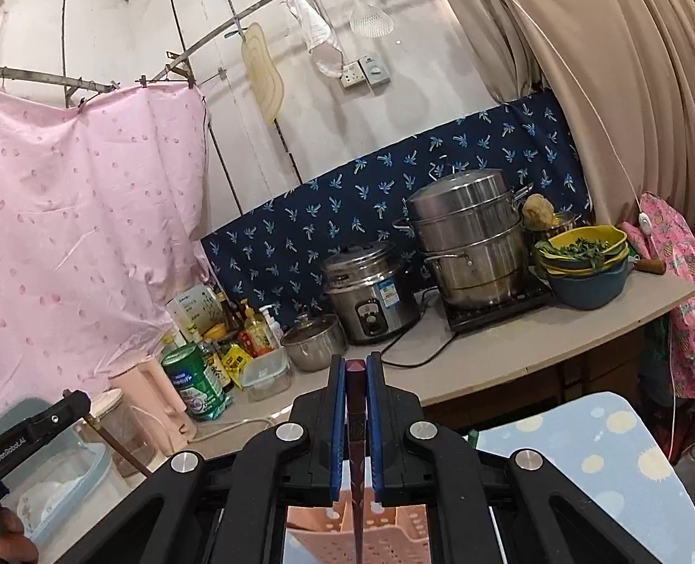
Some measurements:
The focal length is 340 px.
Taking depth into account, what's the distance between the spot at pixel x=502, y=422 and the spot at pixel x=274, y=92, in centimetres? About 115 centimetres apart.
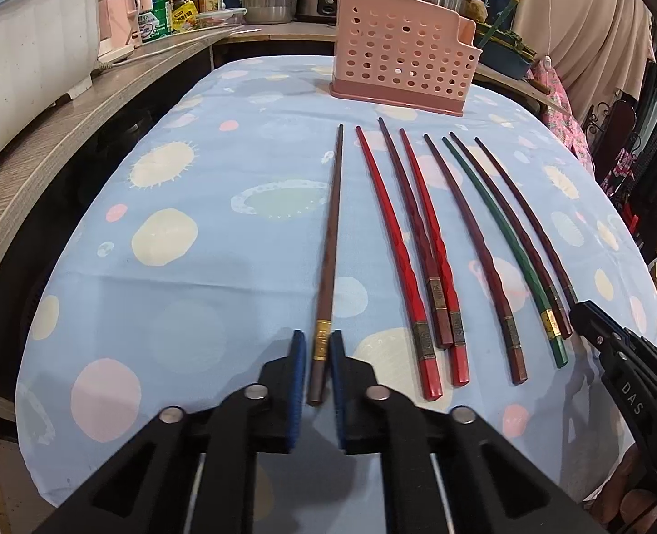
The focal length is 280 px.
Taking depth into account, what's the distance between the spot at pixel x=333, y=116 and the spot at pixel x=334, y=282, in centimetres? About 20 centimetres apart.
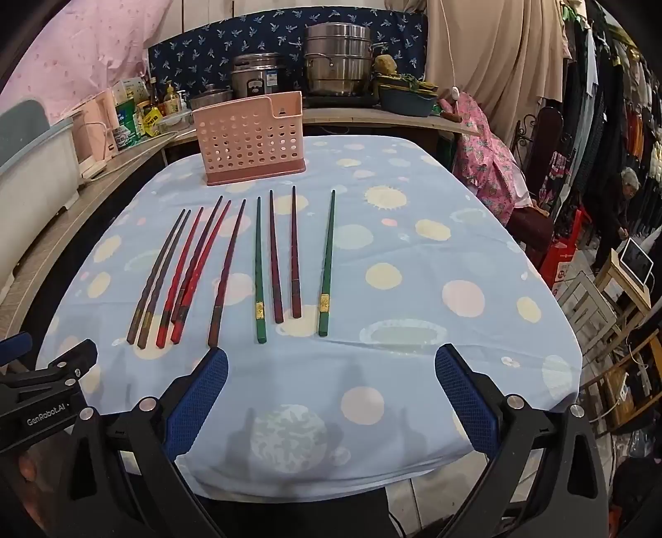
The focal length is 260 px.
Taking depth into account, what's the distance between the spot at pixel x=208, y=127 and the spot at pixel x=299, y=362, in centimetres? About 39 centimetres apart.
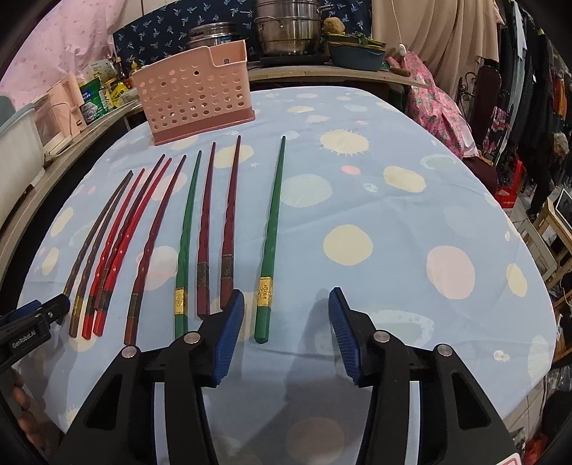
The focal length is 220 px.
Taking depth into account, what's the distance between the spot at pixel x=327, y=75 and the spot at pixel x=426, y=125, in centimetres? About 47 centimetres apart.
